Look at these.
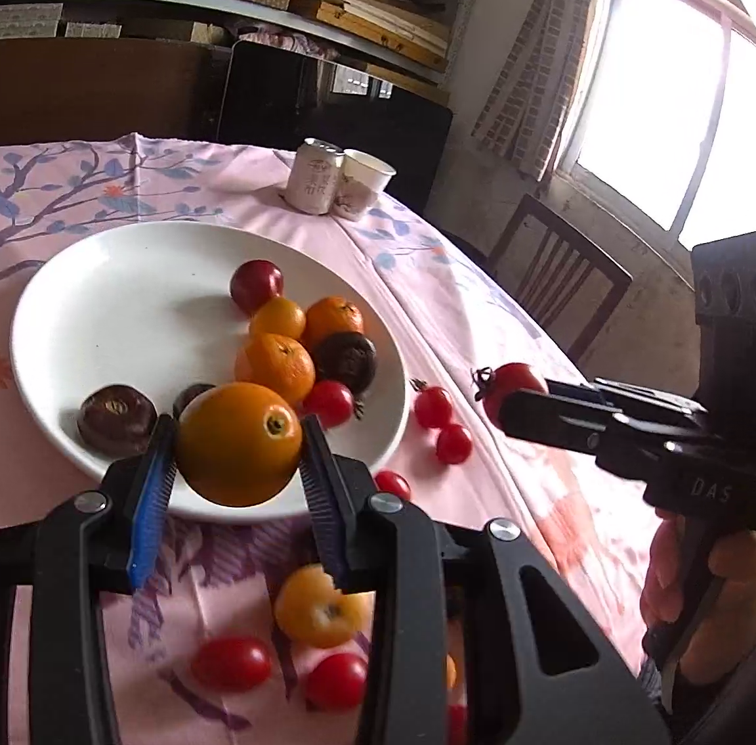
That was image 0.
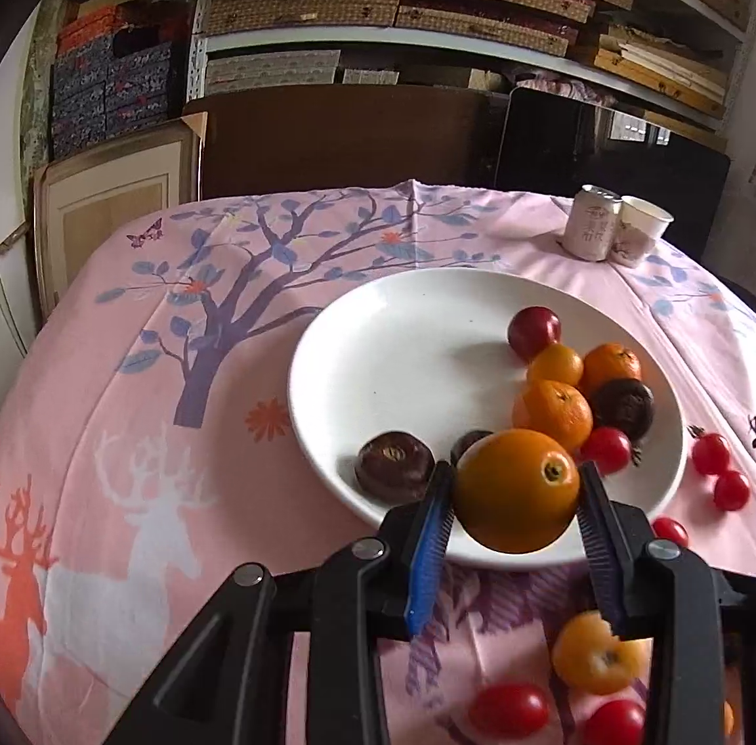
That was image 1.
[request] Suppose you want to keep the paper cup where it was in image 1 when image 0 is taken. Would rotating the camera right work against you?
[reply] Yes
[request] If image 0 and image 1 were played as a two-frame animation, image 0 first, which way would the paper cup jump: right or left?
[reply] Right
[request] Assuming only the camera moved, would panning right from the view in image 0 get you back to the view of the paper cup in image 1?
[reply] No
